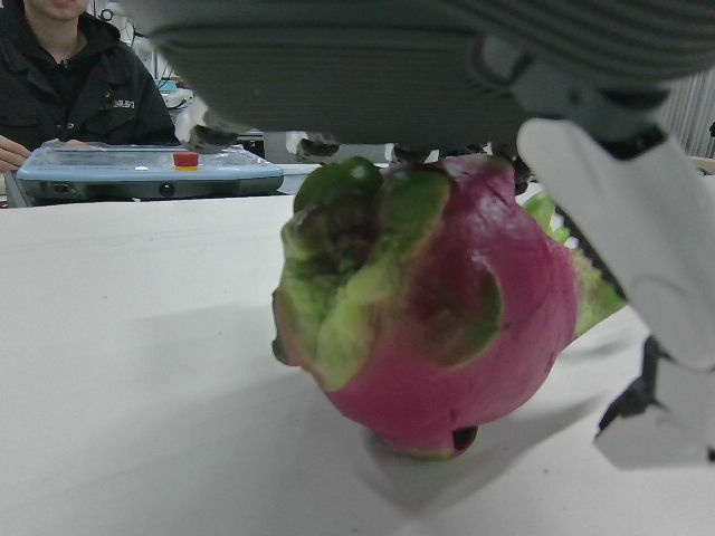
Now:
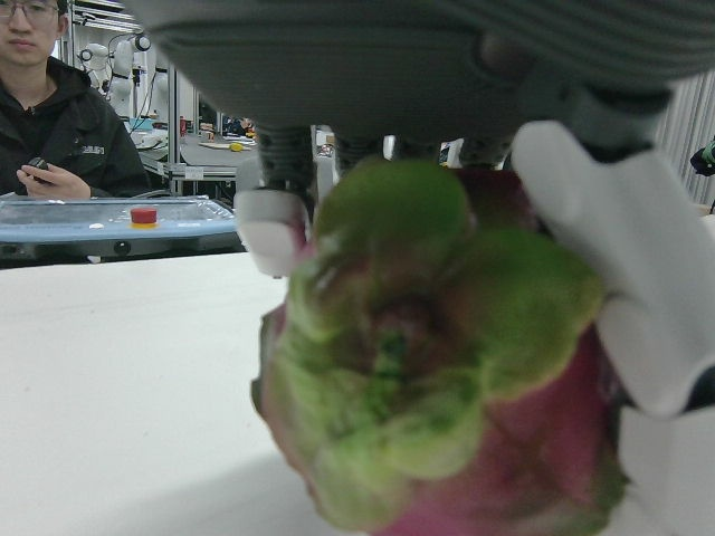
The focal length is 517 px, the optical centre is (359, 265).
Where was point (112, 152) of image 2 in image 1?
[141, 106]
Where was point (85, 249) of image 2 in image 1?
[130, 190]
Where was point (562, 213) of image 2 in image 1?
moved
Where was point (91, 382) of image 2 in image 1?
[161, 294]
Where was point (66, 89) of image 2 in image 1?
[96, 43]
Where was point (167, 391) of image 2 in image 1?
[231, 302]
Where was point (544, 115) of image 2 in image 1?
on the gripper
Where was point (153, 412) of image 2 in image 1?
[223, 318]
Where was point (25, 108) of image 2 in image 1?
[57, 62]
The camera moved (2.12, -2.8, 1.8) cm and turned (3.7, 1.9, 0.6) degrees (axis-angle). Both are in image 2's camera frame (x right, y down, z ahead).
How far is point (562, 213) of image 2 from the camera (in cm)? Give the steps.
Same point in image 1: it moved, so can't triangulate
Depth ≈ 8.2 cm
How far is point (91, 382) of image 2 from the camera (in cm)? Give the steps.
Same point in image 1: (161, 294)
Lens distortion: small
Without the rotation = (161, 294) rotated by (-3.7, -1.9, -0.6) degrees = (140, 330)
Parallax in y = 330 − 382 = -52 px
Pixels from centre = 330 − 265 = 65 px
Depth = (focal length × move down − pixels from centre × move ahead) / parallax = (517 × (-2.8) − 65 × 1.8) / (-52) = (-1447.6 − 117) / (-52) = -1564.6 / (-52) = 30.1 cm
